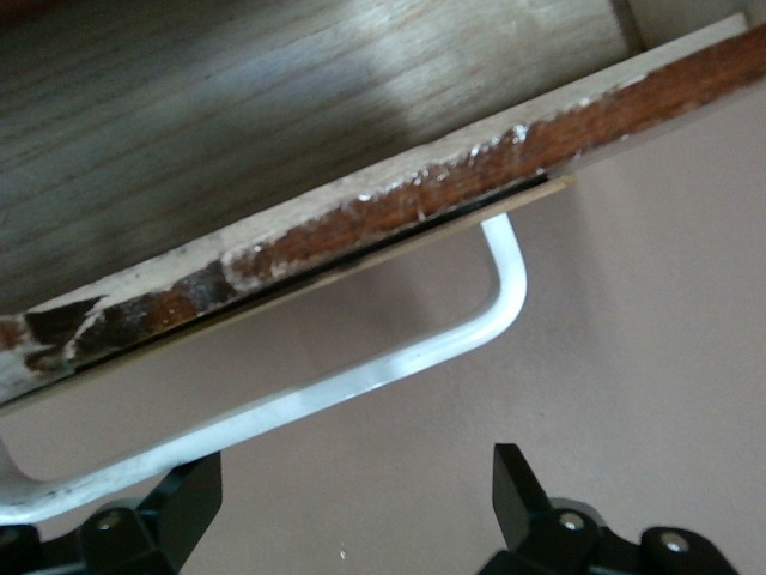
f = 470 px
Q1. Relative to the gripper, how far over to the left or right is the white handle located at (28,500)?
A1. left: 9.5 centimetres

